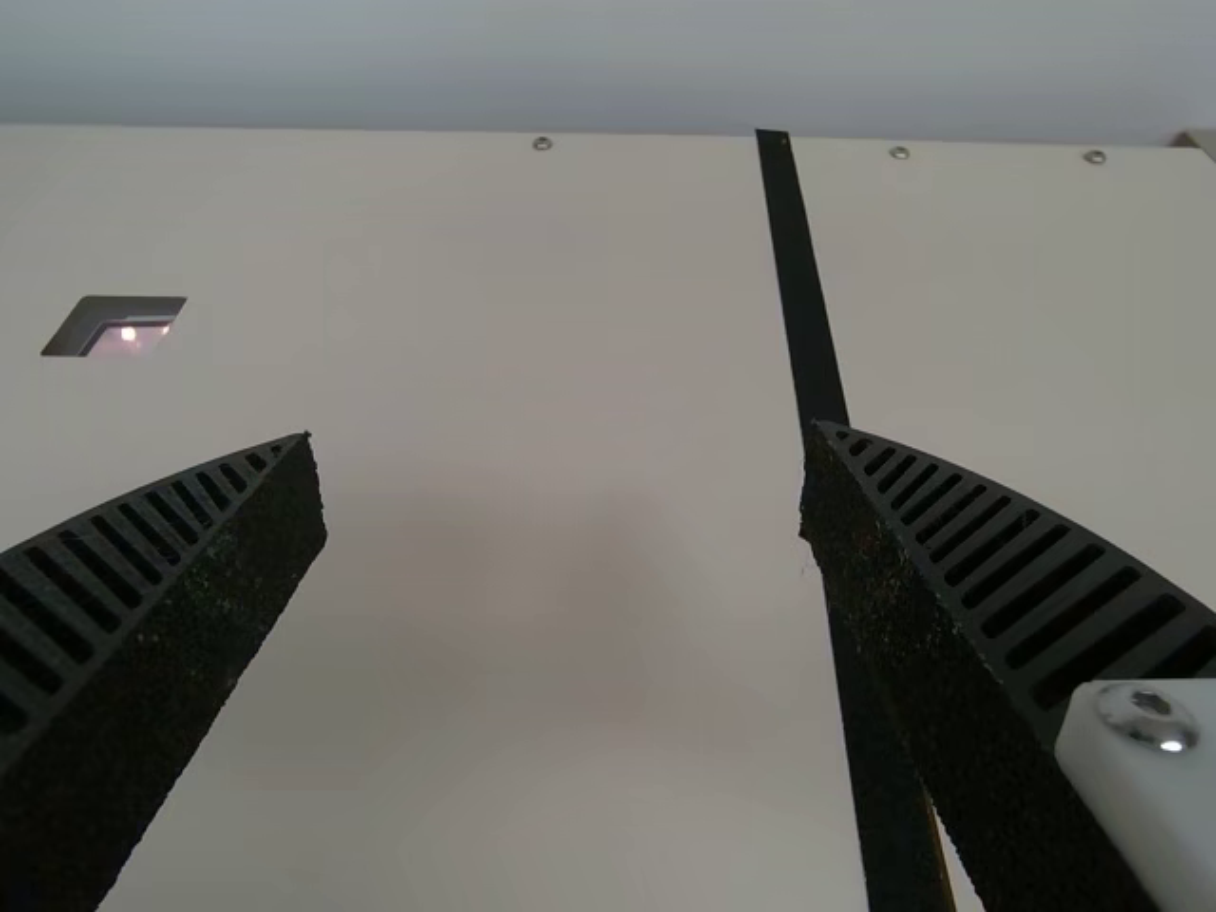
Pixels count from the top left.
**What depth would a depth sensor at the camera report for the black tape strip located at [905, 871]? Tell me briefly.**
Looks like 9.7 inches.

